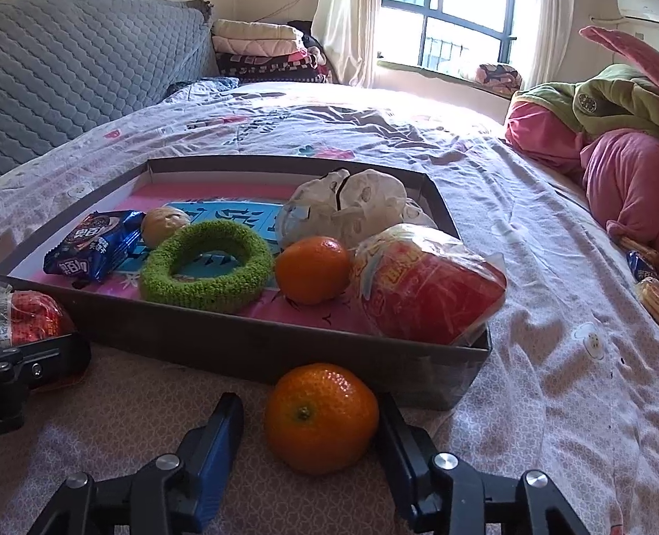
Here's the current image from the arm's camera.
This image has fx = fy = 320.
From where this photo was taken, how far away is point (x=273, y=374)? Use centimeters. Somewhere near 12.3 cm.
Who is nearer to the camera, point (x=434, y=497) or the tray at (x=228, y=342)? That's point (x=434, y=497).
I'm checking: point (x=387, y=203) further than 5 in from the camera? yes
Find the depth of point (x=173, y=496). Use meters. 0.056 m from the camera.
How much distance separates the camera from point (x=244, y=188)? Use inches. Roughly 11.9 in from the viewpoint.
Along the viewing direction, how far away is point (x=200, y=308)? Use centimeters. Estimated at 13.4 cm.
